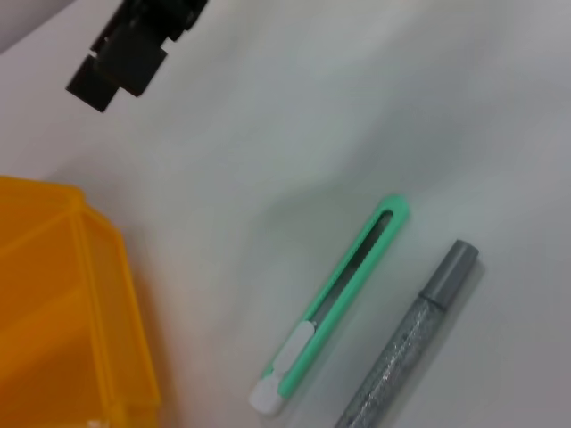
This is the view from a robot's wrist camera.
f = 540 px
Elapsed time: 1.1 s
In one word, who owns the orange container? Unknown
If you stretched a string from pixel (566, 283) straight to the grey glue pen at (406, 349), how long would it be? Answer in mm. 75
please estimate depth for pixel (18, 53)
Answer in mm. 514
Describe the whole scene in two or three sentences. A green and white cutter lies next to a grey pen-like object on a pale surface. Part of an orange container shows at the left edge, and a black piece, likely part of the gripper, reaches in from the top left.
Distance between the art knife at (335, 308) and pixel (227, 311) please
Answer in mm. 67
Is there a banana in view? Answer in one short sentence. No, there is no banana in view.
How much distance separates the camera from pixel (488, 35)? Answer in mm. 313
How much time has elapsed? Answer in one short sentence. The elapsed time is 1.1 s.
